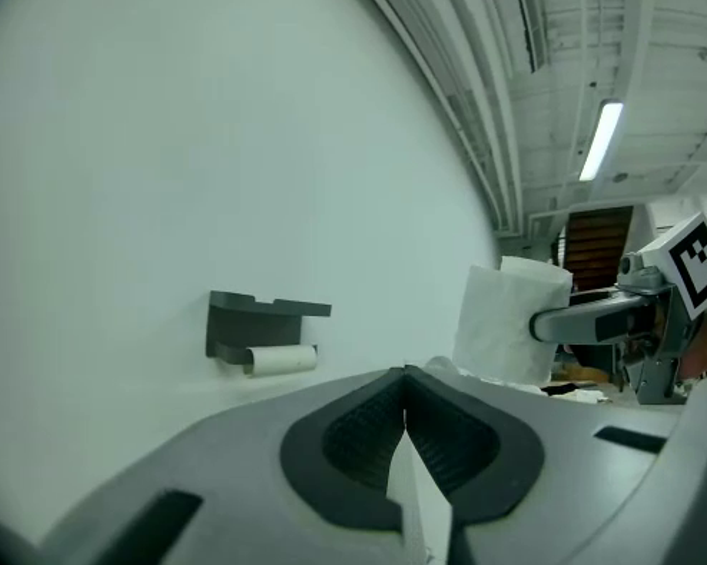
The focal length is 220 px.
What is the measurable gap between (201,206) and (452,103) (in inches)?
73.83

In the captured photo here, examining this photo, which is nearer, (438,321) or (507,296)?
(507,296)

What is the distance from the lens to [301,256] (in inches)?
17.26

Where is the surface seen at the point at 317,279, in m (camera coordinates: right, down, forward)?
(-0.078, -0.006, 0.466)

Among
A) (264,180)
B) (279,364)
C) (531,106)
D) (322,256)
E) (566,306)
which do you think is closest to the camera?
(566,306)

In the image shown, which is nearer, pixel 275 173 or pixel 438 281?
pixel 275 173

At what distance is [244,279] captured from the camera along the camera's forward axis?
35.5 cm

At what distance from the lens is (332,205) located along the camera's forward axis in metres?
0.50

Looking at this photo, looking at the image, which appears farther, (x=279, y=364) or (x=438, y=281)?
(x=438, y=281)

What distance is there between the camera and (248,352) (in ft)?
0.92

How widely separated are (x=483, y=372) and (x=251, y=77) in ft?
2.02

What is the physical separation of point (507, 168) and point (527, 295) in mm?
2523

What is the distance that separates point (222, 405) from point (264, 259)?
25.5cm

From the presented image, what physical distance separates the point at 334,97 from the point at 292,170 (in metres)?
0.30

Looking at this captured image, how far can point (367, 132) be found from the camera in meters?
0.60

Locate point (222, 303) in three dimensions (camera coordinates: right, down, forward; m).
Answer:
(-0.170, 0.030, 0.271)

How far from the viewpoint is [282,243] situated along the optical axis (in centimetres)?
40.8

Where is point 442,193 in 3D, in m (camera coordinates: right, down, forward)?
(0.515, -0.521, 1.123)

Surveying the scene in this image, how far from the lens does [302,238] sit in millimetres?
440

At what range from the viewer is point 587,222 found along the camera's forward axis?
8.144ft

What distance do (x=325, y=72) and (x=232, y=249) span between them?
0.56m

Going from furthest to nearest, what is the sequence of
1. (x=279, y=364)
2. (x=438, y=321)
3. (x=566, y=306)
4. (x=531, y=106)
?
(x=531, y=106), (x=438, y=321), (x=279, y=364), (x=566, y=306)

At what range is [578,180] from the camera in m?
1.79
